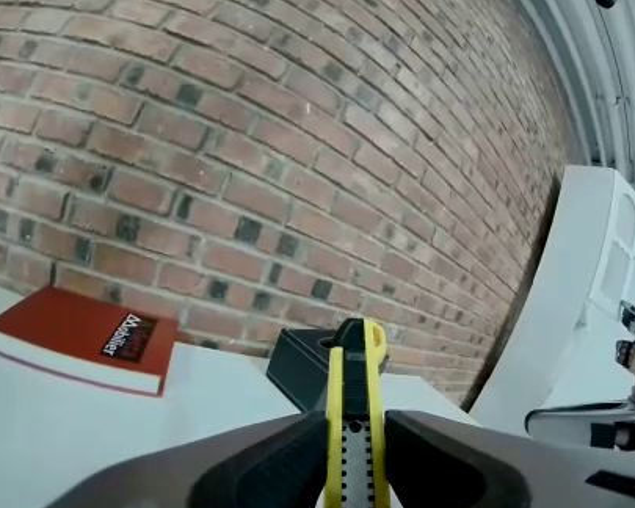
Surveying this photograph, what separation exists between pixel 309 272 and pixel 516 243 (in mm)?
894

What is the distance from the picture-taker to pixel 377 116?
46.8cm

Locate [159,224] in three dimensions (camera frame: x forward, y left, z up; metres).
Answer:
(0.355, 0.253, 0.053)

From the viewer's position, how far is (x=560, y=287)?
68.5cm

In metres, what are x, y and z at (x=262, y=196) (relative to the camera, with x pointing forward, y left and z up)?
(0.413, 0.095, 0.100)

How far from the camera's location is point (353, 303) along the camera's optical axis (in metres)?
0.519

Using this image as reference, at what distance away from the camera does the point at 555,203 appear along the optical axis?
930 mm

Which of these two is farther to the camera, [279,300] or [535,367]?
[535,367]

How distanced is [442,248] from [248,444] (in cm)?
66.9

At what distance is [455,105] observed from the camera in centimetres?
54.4

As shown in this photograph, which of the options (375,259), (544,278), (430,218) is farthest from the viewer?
(544,278)

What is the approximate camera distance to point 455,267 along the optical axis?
644 millimetres

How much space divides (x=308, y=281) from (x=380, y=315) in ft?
0.716

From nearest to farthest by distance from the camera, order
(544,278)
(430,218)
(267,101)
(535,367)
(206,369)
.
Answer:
(206,369) < (267,101) < (430,218) < (535,367) < (544,278)

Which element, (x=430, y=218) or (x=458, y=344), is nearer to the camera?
(x=430, y=218)

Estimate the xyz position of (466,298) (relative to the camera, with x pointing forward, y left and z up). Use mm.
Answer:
(697, -504, -140)

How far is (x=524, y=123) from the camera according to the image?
696 millimetres

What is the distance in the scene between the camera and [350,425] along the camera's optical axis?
0.090m

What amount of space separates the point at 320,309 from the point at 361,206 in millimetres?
234

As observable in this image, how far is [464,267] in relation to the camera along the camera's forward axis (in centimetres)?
66.4

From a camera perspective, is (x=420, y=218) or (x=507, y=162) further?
(x=507, y=162)

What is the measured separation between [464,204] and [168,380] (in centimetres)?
78.7

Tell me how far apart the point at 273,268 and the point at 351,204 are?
0.202 m
